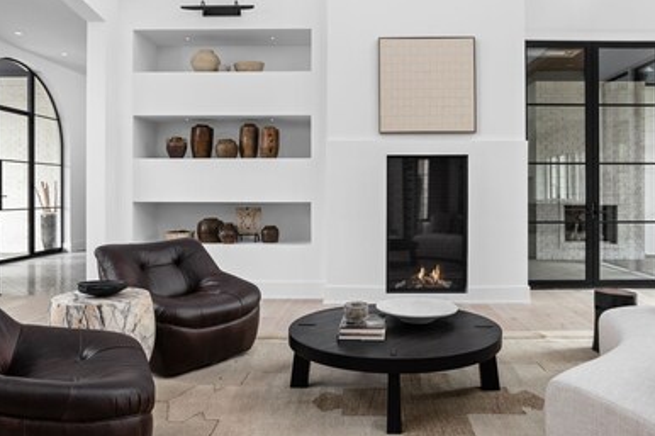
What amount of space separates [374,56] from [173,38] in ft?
7.75

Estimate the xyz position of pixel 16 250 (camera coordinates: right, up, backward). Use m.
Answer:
(-5.00, -0.53, -10.12)

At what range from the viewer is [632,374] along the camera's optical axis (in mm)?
2211

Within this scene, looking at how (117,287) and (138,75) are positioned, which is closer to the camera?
(117,287)

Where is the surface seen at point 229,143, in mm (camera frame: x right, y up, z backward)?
(-1034, 800, -6596)

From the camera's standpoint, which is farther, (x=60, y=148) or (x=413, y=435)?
(x=60, y=148)

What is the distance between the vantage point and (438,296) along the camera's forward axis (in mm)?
5871

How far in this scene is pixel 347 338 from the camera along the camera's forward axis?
3.01 metres

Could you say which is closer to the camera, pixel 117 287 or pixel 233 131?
pixel 117 287

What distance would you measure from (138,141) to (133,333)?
12.2 feet

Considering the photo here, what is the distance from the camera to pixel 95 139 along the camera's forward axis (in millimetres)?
6260

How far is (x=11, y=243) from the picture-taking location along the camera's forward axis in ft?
32.9

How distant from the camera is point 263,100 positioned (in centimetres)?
638

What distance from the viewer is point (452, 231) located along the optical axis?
19.2 feet

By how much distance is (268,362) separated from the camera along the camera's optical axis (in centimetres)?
386

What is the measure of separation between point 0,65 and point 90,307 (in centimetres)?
791

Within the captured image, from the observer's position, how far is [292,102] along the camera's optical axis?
20.8 ft

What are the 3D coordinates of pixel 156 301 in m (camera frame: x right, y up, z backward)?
(-1.02, -0.50, -3.71)

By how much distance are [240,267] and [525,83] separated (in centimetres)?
356

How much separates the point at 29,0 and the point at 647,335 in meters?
7.52

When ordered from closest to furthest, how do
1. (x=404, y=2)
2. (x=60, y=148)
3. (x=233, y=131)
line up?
(x=404, y=2)
(x=233, y=131)
(x=60, y=148)

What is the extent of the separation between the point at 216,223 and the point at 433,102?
265 cm

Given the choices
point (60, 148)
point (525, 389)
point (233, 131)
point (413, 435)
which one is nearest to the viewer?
point (413, 435)
